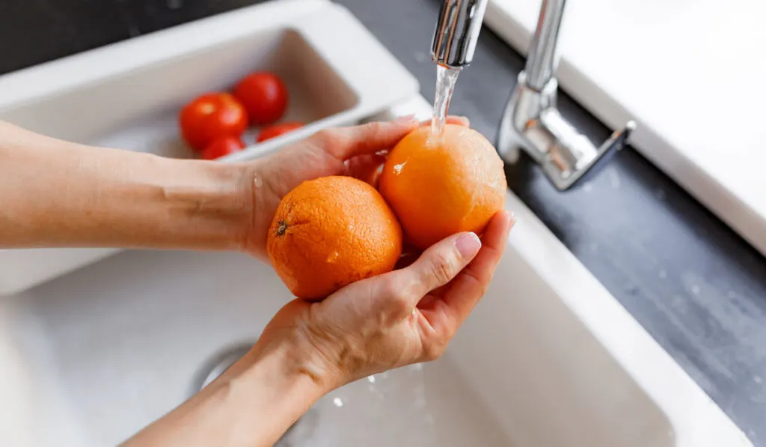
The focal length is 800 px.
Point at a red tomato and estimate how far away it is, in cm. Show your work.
Location: (212, 119)
Endpoints: (181, 129), (244, 108)
Apparent span = √((244 - 181)² + (129 - 108)²) = 66 px
Real span ≈ 5.8 cm
Depth = focal length × real span / apparent span = 800 × 5.8 / 66 = 70.3 cm
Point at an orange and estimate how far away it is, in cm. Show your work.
Location: (332, 235)
Endpoints: (269, 258), (393, 216)
Apparent span = √((393 - 269)² + (258 - 216)²) = 131 px
Real span ≈ 7.9 cm
Depth = focal length × real span / apparent span = 800 × 7.9 / 131 = 48.2 cm
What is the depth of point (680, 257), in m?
0.602
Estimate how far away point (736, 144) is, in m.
0.636
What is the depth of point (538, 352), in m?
0.587
